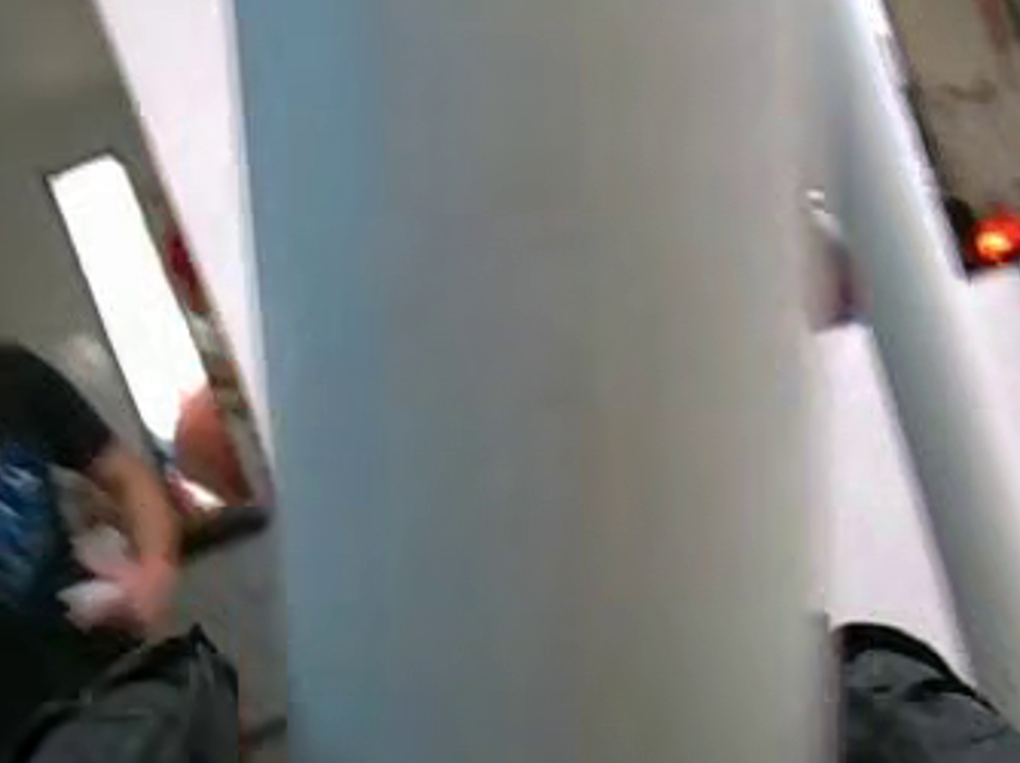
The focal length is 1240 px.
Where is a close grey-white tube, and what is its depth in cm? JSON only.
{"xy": [523, 96], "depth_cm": 6.6}
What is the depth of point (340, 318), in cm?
7.1
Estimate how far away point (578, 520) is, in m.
0.07
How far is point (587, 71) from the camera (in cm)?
6.6
